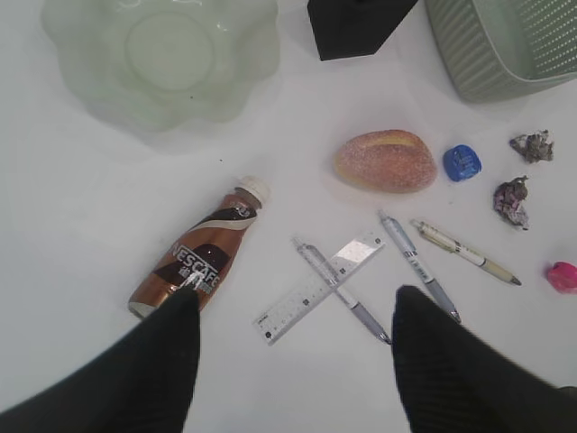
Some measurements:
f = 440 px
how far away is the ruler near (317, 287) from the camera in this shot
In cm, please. 45.9
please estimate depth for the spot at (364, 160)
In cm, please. 44.8
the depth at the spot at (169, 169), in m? 0.451
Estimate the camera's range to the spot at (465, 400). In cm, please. 7.7
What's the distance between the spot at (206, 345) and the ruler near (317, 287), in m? 0.124
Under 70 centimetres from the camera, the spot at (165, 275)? Yes
